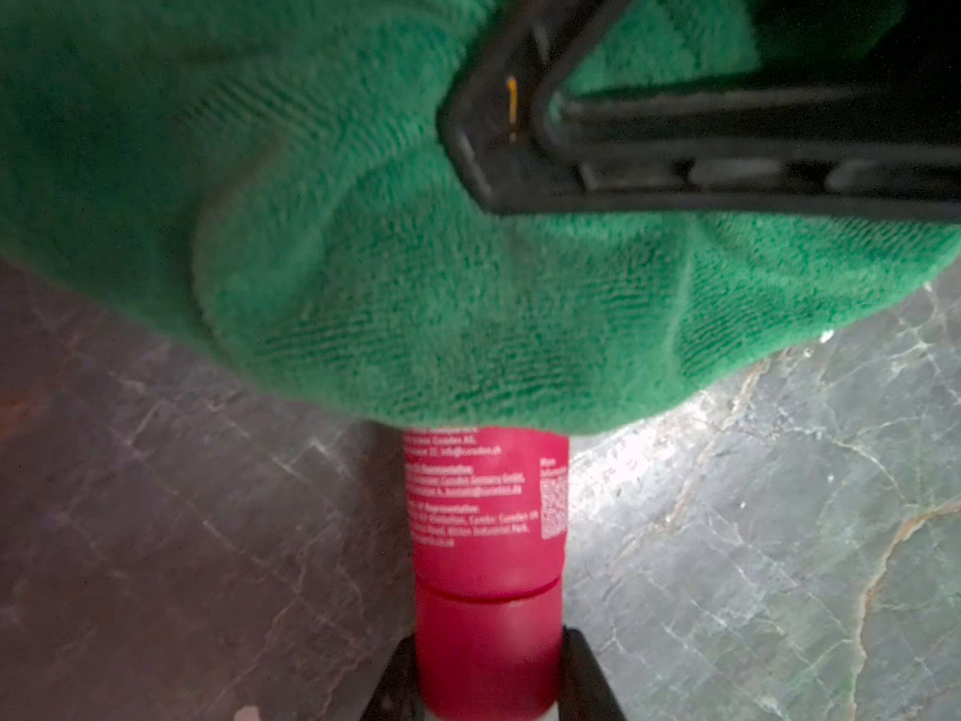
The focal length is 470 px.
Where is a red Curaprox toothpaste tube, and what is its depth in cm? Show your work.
Position in the image: (487, 478)
Opposite edges: (416, 579), (561, 579)
Span in the image = 561 − 416 = 145 px
Physical span ≈ 2.5 cm
Depth = focal length × physical span ÷ span in the image = 470 × 2.5 ÷ 145 = 8.1 cm
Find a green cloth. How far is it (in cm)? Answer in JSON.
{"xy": [184, 142], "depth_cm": 7.4}
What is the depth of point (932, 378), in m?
0.120
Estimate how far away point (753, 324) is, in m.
0.088
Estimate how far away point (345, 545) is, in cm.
10.1
